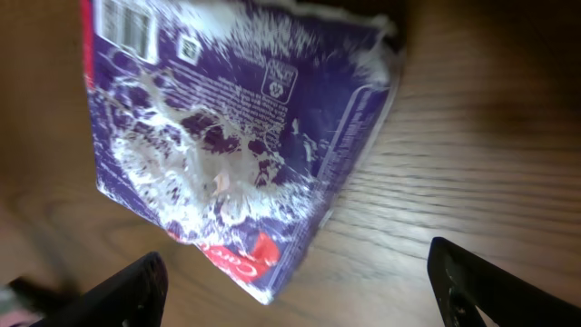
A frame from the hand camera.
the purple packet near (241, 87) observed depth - 9.4cm
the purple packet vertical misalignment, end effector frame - 5.4cm up
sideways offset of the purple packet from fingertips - 1.5cm to the left
